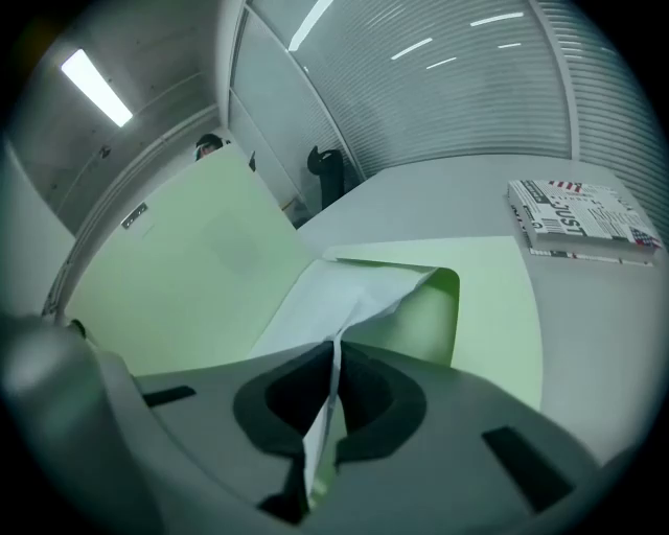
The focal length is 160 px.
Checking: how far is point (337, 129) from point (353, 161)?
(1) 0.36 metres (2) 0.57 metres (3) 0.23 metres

(3)

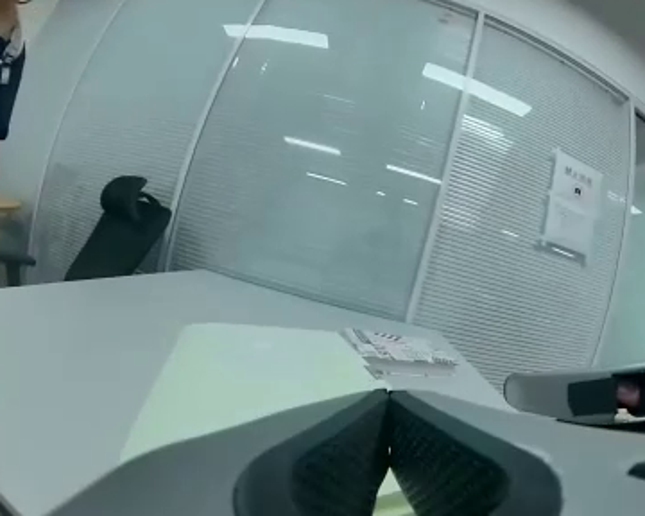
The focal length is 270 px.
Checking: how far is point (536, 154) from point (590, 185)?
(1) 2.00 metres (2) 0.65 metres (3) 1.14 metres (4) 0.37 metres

(4)

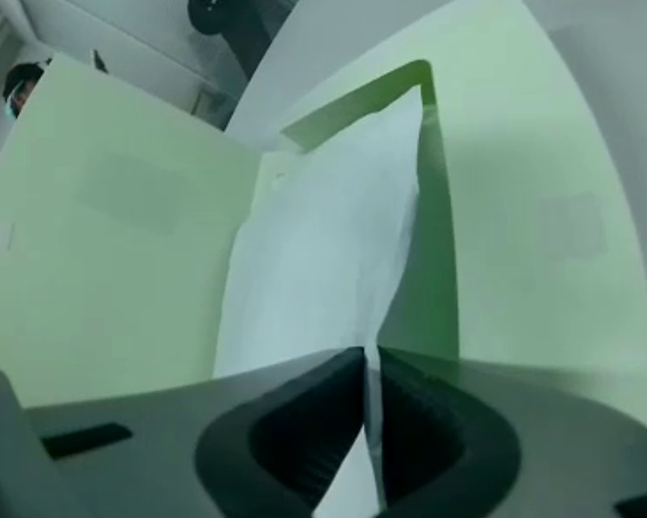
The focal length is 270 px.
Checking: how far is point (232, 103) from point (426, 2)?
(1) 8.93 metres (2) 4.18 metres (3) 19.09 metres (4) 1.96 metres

(4)

